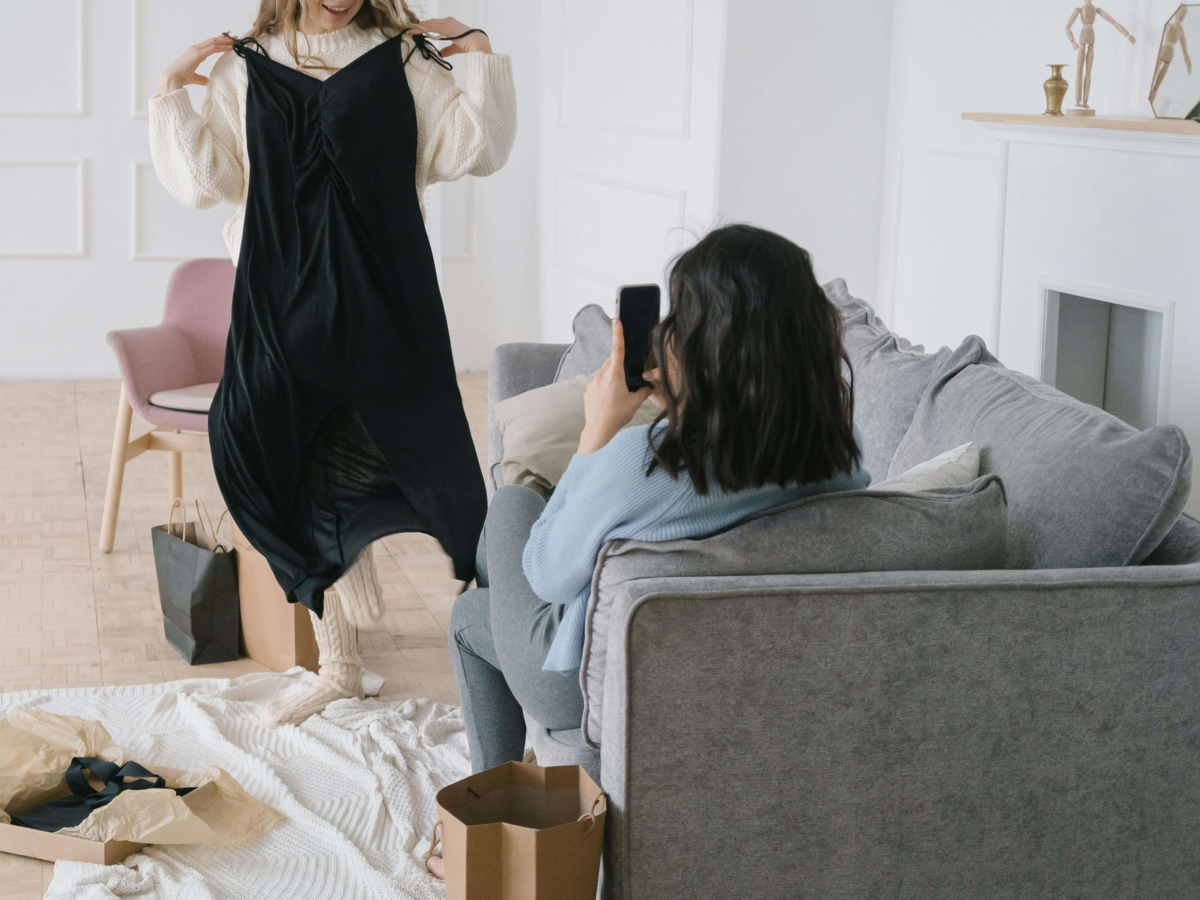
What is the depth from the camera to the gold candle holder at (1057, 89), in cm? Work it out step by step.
Edges: (1056, 63), (1056, 115)
Real size parallel to the image plane ≈ 11.5 cm
Apparent size = 115 - 63 = 52 px
Focal length ≈ 1460 px
Depth = focal length · real size / apparent size = 1460 · 11.5 / 52 = 322.9 cm
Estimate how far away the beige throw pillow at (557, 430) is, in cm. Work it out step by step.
Edges: (527, 486), (647, 399)
Real size parallel to the image plane ≈ 25.5 cm
Apparent size = √((647 - 527)² + (486 - 399)²) = 148 px
Depth = focal length · real size / apparent size = 1460 · 25.5 / 148 = 251.6 cm
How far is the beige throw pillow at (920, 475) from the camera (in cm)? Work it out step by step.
Edges: (871, 490), (976, 443)
Real size parallel to the image plane ≈ 14.2 cm
Apparent size = √((976 - 871)² + (490 - 443)²) = 115 px
Depth = focal length · real size / apparent size = 1460 · 14.2 / 115 = 180.3 cm
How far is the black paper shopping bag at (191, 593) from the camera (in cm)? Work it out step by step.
Edges: (190, 522), (209, 663)
Real size parallel to the image plane ≈ 28.0 cm
Apparent size = √((209 - 190)² + (663 - 522)²) = 142 px
Depth = focal length · real size / apparent size = 1460 · 28.0 / 142 = 287.9 cm
